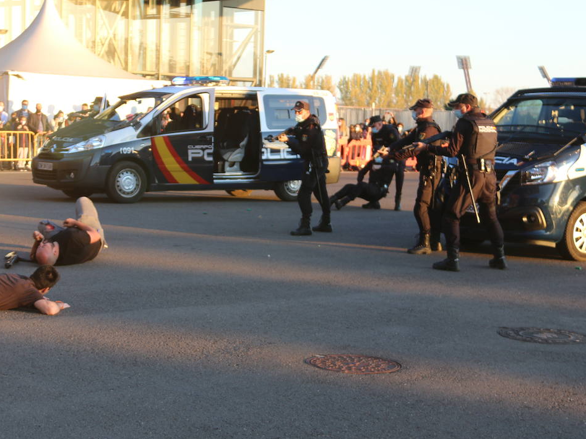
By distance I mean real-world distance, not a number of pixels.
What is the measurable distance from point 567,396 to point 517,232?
5.52m

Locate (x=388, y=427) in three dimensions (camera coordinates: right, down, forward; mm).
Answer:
(516, 1129, 5050)

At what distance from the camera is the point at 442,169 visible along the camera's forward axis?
39.4 ft

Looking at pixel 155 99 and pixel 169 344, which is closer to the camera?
pixel 169 344

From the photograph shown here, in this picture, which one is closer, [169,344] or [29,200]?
[169,344]

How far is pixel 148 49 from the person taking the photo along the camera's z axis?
1667 inches

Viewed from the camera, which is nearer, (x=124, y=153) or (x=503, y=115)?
(x=503, y=115)

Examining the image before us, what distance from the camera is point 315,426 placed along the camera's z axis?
16.4 ft

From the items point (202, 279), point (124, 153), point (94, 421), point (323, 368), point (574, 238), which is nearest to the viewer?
point (94, 421)

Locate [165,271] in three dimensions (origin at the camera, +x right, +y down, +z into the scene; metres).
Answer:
(-1.35, 0.56, 9.82)

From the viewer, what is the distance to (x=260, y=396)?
5.50 m

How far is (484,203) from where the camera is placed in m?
10.5

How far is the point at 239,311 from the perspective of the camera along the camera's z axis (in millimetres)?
7922

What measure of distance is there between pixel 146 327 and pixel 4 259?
11.4 feet

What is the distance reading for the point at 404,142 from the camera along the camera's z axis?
12.1 meters

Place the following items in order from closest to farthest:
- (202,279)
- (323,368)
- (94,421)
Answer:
(94,421) < (323,368) < (202,279)

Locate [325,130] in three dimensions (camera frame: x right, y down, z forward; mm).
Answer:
(681, -1850, 19404)

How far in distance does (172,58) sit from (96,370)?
3845cm

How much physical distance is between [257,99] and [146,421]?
43.9ft

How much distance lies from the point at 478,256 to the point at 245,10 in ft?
116

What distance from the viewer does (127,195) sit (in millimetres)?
16815

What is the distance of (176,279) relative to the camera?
9.39 meters

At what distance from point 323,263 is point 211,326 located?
362 centimetres
